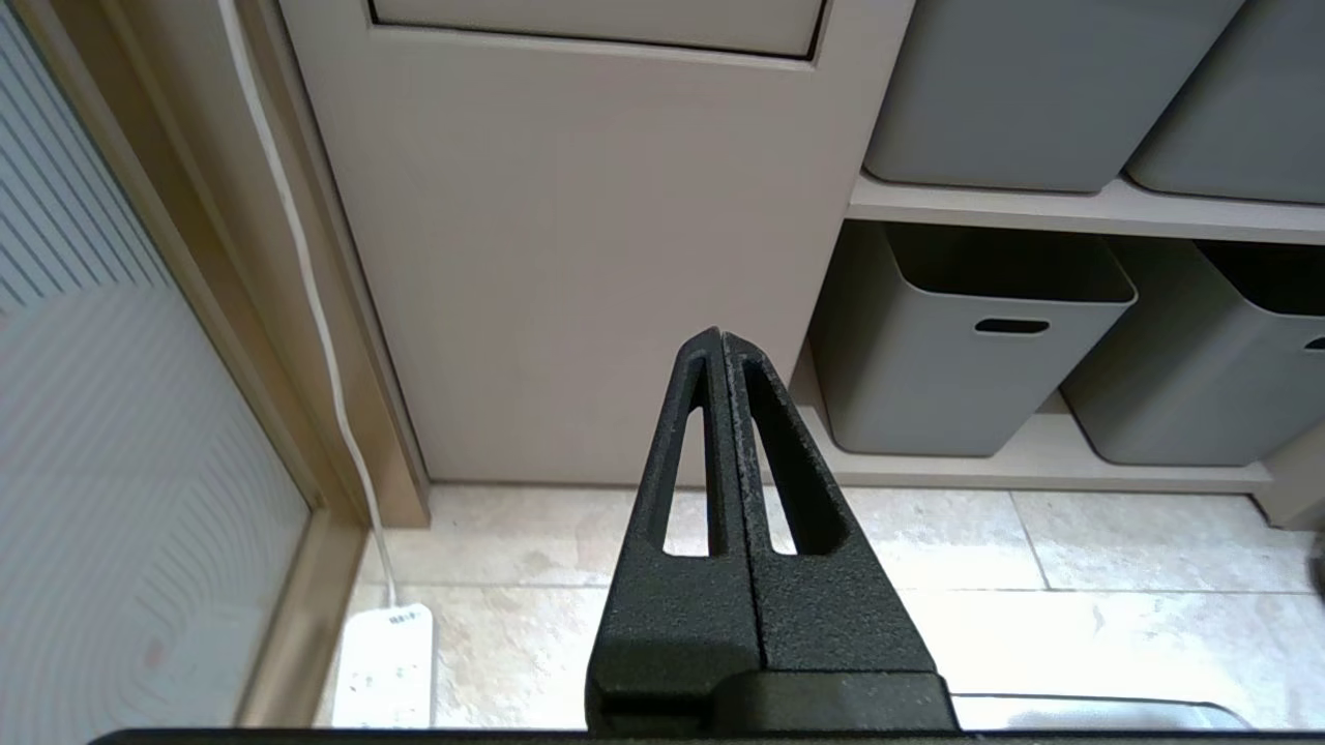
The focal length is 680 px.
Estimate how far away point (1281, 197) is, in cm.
60.4
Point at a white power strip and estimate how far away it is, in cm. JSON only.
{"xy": [384, 676], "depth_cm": 69.3}
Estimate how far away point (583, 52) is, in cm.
45.0
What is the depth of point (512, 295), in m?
0.612
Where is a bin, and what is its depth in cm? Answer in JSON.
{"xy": [964, 311], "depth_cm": 67.9}
